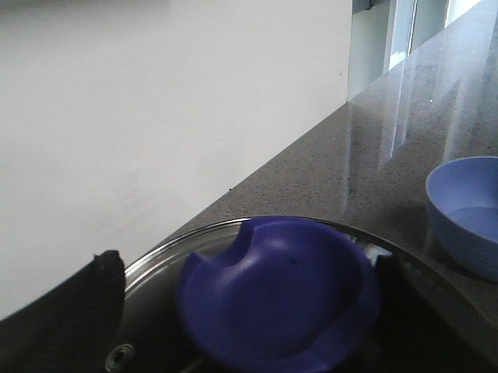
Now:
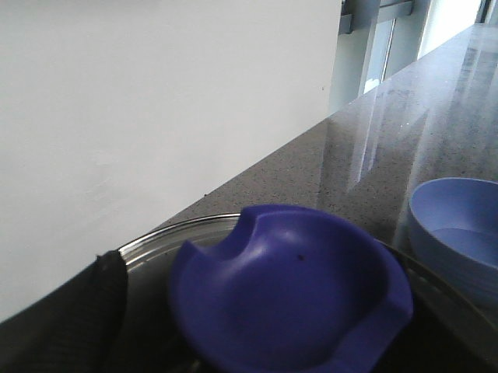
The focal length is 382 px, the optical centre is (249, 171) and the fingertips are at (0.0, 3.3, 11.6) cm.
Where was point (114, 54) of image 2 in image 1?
[133, 64]
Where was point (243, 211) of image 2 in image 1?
[244, 223]
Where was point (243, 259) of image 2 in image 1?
[243, 264]
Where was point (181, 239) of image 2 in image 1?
[199, 244]
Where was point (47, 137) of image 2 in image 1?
[80, 149]
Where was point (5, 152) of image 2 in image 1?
[45, 165]
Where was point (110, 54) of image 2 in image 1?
[129, 65]
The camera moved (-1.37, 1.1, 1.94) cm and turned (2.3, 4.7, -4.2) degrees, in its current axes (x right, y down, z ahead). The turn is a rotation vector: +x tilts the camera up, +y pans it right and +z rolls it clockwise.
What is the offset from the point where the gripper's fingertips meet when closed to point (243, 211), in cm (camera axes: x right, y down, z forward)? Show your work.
In image 1: (244, 223)
Lens distortion: small
With the camera's turn undone = (244, 223) rotated by (-2.3, -4.7, 4.2) degrees = (208, 237)
Shift in x = 208 - 243 = -35 px
Pixels from centre = 208 - 249 = -41 px
Depth = (focal length * move right - pixels from centre * move ahead) / shift = (382 * (-1.37) - (-41) * 1.94) / (-35) = (-523.34 - (-79.54)) / (-35) = -443.8 / (-35) = 12.7 cm
Right of the camera = (x - centre x) * depth / focal length = (243 - 249) * 12.7 / 382 = -0.2 cm
Down from the camera = (y - centre y) * depth / focal length = (211 - 171) * 12.7 / 382 = 1.3 cm
From the fingertips = (right, down, depth) - fingertips = (-0.2, 1.3, 12.7) - (0.0, 3.3, 11.6) = (-0.2, -2.0, 1.1) cm
Is that point where the fingertips would close? no
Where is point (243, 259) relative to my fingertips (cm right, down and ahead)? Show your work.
In image 1: (243, 264)
Lens distortion: small
With the camera's turn undone = (243, 264) rotated by (-2.3, -4.7, 4.2) degrees = (204, 279)
Shift in x = 204 - 243 = -39 px
Pixels from centre = 204 - 249 = -45 px
Depth = (focal length * move right - pixels from centre * move ahead) / shift = (382 * (-1.37) - (-45) * 1.94) / (-39) = (-523.34 - (-87.3)) / (-39) = -436.04 / (-39) = 11.2 cm
Right of the camera = (x - centre x) * depth / focal length = (243 - 249) * 11.2 / 382 = -0.2 cm
Down from the camera = (y - centre y) * depth / focal length = (259 - 171) * 11.2 / 382 = 2.6 cm
From the fingertips = (right, down, depth) - fingertips = (-0.2, 2.6, 11.2) - (0.0, 3.3, 11.6) = (-0.2, -0.7, -0.4) cm
Is that point where the fingertips would close? yes
